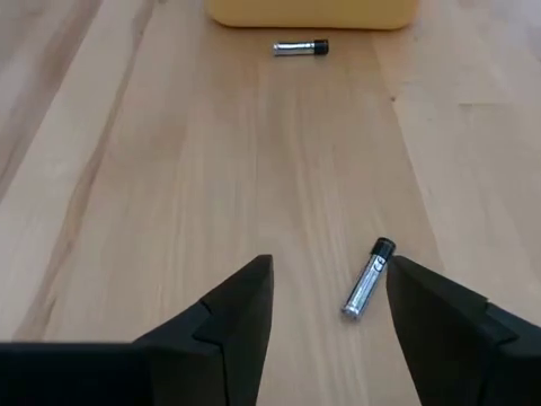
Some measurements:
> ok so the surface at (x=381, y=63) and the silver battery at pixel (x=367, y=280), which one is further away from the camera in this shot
Farther: the surface at (x=381, y=63)
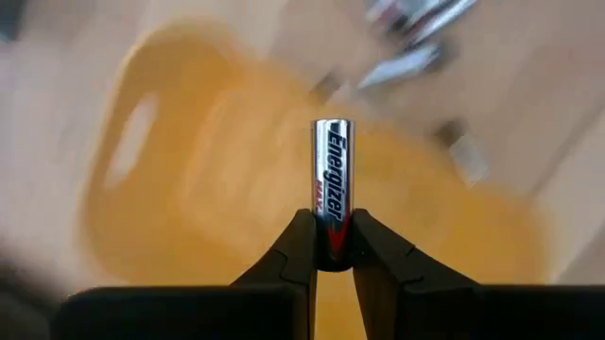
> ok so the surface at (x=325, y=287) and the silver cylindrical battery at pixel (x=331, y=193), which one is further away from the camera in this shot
Farther: the surface at (x=325, y=287)
